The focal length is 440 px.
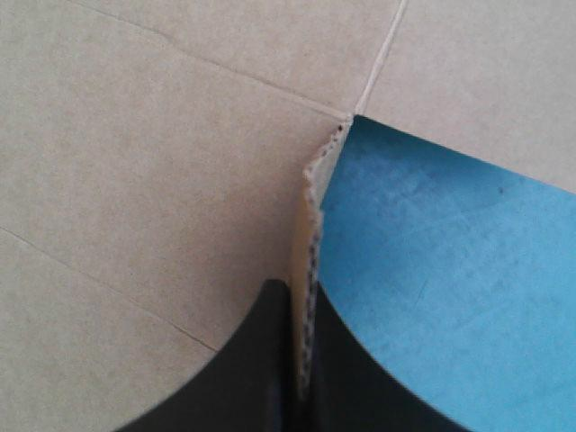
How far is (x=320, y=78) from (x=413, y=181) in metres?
0.06

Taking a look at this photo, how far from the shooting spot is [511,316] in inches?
7.84

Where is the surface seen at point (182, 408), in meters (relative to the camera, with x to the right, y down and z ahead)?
(-0.015, 0.031, 0.064)

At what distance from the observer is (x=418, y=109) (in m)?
0.17

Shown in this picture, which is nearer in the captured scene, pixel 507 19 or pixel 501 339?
pixel 507 19

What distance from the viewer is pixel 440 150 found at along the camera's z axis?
19.9 centimetres

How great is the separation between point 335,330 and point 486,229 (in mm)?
133

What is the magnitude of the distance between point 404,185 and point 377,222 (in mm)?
21

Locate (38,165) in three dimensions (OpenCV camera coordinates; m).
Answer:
(-0.116, -0.014, 0.210)

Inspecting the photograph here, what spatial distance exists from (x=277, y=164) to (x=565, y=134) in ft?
0.36

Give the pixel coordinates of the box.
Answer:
(306, 270)

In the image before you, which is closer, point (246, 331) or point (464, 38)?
point (246, 331)

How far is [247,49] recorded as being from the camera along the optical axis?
0.626 ft

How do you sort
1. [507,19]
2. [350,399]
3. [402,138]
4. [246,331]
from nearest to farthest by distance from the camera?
[350,399] → [246,331] → [507,19] → [402,138]

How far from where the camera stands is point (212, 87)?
0.20m

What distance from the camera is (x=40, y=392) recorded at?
0.706ft

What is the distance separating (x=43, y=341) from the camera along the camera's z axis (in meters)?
0.21

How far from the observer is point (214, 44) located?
0.19 meters
